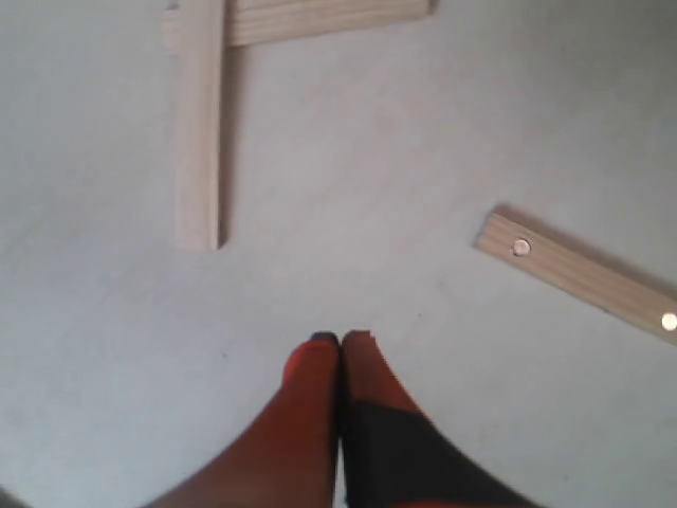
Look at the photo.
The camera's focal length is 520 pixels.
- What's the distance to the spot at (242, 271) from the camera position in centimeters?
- The depth is 22.6 centimetres.
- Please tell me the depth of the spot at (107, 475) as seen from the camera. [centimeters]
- Roughly 23.5 centimetres from the viewpoint.
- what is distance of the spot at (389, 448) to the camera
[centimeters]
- It's about 7.3 centimetres away.
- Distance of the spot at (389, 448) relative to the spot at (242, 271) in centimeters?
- Estimated: 16.2 centimetres.
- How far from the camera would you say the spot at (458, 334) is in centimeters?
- I'd say 23.1 centimetres.
